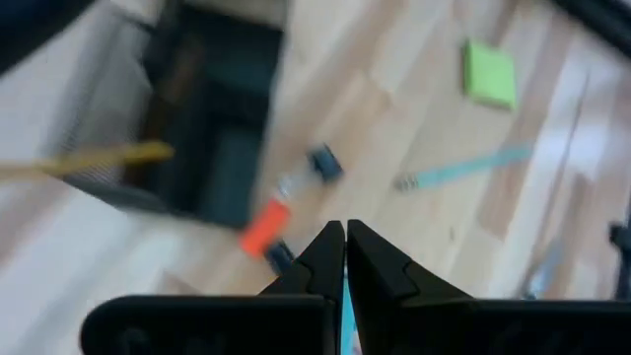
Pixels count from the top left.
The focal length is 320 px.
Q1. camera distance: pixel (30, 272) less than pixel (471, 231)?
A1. Yes

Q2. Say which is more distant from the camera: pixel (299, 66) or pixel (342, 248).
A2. pixel (299, 66)

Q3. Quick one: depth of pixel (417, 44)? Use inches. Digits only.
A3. 14.7

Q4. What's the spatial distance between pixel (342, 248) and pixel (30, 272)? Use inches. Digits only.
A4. 10.2

